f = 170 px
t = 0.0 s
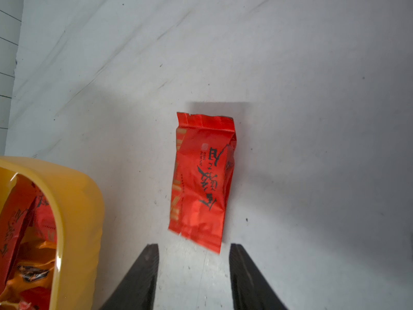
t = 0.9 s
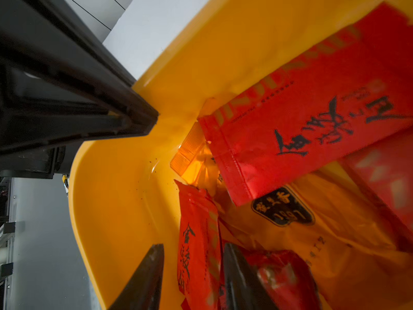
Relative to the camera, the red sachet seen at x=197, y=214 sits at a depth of 11.7 cm.
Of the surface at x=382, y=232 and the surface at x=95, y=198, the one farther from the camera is the surface at x=95, y=198.
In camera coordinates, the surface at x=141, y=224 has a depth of 15.6 cm.
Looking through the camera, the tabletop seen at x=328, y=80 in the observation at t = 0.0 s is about 12.0 cm away.
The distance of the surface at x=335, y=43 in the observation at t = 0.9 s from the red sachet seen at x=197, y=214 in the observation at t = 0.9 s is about 12.0 cm.
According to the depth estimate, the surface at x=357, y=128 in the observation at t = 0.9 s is 8.4 cm from the camera.
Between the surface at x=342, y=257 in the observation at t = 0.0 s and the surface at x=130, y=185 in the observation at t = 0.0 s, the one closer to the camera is the surface at x=342, y=257 in the observation at t = 0.0 s.
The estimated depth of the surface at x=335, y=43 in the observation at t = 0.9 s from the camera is 9.6 cm.
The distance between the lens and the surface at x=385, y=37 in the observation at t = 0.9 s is 8.5 cm.
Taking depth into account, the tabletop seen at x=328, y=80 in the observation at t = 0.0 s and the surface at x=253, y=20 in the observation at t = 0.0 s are 7.5 cm apart.
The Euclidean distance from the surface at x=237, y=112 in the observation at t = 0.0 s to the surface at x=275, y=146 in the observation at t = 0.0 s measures 4.0 cm.
